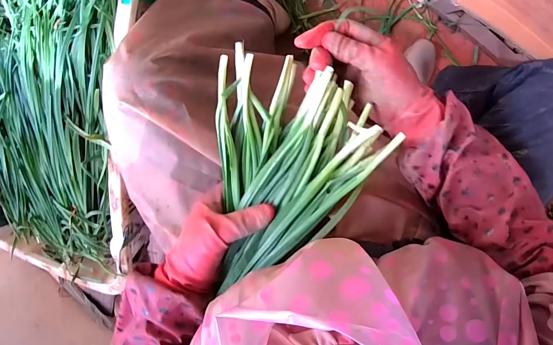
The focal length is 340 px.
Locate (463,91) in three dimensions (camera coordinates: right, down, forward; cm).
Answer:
(28.0, -13.0, 44.7)

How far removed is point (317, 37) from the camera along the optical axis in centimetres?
28.7

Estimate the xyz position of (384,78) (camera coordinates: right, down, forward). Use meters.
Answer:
(0.092, -0.084, 0.275)

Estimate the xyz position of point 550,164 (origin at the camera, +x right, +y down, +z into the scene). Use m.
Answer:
(0.320, -0.014, 0.302)

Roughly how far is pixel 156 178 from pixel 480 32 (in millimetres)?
691

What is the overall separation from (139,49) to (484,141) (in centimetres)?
39.2

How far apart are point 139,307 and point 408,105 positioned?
0.332 m

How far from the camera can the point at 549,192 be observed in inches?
12.29

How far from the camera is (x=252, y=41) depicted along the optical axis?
0.529m

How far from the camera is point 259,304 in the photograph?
0.611 feet

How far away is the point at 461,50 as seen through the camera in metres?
0.656

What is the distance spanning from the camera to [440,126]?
27.2 cm

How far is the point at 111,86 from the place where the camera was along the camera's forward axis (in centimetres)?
34.2

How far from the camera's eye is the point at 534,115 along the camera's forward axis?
30.9 cm

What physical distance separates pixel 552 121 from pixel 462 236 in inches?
7.31

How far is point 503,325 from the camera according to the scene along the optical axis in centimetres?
16.4

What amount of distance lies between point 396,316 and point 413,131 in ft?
0.624
